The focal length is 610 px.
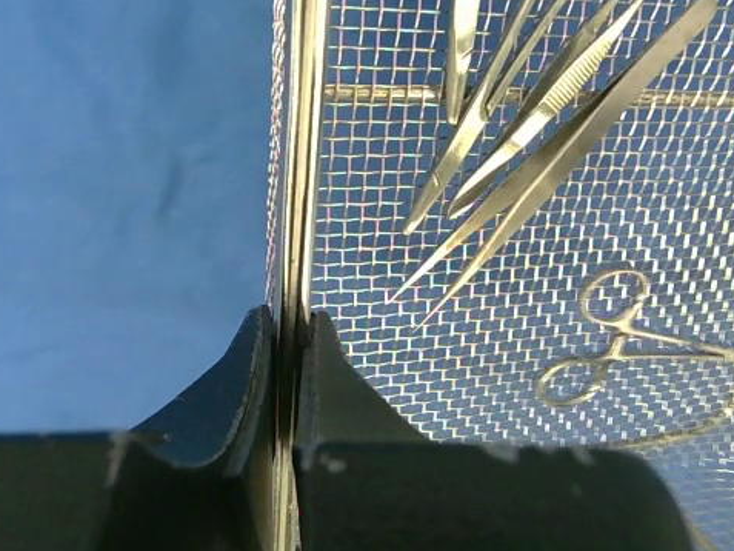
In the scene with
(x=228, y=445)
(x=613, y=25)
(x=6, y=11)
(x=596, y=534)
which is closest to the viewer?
(x=596, y=534)

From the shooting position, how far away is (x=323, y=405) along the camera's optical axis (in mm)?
87

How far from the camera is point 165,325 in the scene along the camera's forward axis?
1.078 ft

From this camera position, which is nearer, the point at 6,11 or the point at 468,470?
the point at 468,470

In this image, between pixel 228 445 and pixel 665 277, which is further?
pixel 665 277

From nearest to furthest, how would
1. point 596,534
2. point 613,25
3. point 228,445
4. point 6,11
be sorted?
point 596,534 → point 228,445 → point 613,25 → point 6,11

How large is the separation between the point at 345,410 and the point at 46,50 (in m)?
0.234

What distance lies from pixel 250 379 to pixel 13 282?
0.270 meters

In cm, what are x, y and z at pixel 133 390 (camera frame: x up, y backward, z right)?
(-6.8, -35.2, -13.9)

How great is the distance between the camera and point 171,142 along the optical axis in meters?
0.270

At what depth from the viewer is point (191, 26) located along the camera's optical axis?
0.243 metres

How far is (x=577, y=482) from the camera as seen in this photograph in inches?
1.29

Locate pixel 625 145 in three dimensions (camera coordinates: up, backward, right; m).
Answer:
(0.046, -0.220, 0.092)

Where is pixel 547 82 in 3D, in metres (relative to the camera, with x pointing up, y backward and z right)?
(0.064, -0.204, 0.060)

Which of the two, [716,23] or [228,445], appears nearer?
[228,445]

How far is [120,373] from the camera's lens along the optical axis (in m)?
0.345

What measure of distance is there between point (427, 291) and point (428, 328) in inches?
0.58

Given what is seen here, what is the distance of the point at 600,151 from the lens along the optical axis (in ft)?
0.715

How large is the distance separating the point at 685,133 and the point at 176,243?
0.228m

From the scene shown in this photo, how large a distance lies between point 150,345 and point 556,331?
21.7 centimetres

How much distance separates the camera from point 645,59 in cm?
21.0

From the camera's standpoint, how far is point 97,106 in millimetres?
257

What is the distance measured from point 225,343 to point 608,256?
0.672 feet
